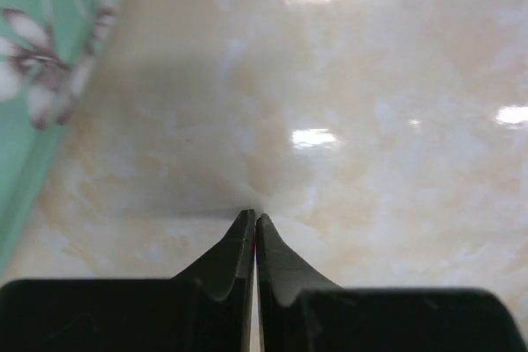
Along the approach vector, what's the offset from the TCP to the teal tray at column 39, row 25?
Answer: approx. 2.1 cm
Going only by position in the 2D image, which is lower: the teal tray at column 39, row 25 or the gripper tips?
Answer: the gripper tips
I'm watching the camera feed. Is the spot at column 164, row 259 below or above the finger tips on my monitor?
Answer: below
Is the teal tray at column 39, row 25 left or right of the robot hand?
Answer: left
